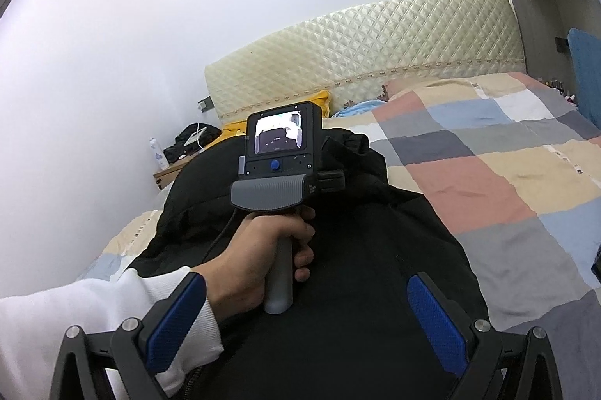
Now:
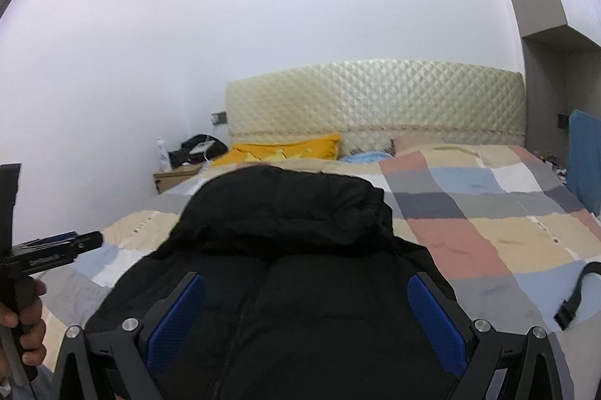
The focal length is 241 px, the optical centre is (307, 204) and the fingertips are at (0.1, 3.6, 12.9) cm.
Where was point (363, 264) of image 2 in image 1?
[354, 224]
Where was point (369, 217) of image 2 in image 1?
[352, 168]
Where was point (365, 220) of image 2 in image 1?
[349, 172]
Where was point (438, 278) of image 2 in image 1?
[442, 232]
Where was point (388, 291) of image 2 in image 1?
[381, 255]
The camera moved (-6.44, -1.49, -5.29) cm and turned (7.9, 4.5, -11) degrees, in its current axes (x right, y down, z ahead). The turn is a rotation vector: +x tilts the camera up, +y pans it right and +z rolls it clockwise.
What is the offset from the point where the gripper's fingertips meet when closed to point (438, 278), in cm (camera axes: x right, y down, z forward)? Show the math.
In image 1: (442, 232)
Lens distortion: too large to triangulate
Estimated depth: about 28.6 cm
Right of the camera: about 18.3 cm
Down from the camera: about 10.4 cm
From the fingertips = (right, down, depth) - fingertips = (18.3, 10.4, 28.6) - (0.1, 3.6, 12.9) = (18.2, 6.8, 15.7) cm
Between the fingers? no
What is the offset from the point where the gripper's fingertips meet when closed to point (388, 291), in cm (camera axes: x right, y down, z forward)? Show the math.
In image 1: (381, 255)
Lens distortion: too large to triangulate
Estimated depth: about 30.2 cm
Right of the camera: about 11.2 cm
Down from the camera: about 12.1 cm
From the fingertips = (right, down, depth) - fingertips = (11.2, 12.1, 30.2) - (0.1, 3.6, 12.9) = (11.1, 8.5, 17.3) cm
Between the fingers? no
